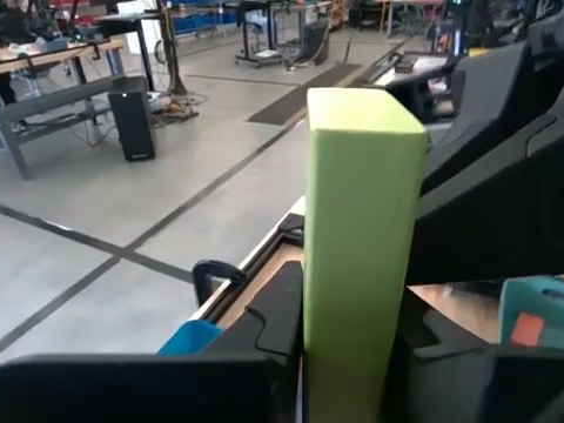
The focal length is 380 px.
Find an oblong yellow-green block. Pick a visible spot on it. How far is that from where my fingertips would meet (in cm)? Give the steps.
Where the fingertips would meet: pixel (329, 281), depth ≈ 11.0 cm
Oblong yellow-green block: pixel (368, 142), depth ≈ 5.4 cm
Forward = object depth − fingertip depth = 5.4 − 11.0 = -5.6 cm
Right of the fingertips ≈ 0.0 cm
Down from the fingertips ≈ -2.9 cm
Distance = √(forward² + right² + down²) = √((-5.6)² + 0.0² + (-2.9)²) = 6.3 cm
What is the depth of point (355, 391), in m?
0.074
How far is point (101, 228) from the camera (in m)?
2.357
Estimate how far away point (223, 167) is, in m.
3.034
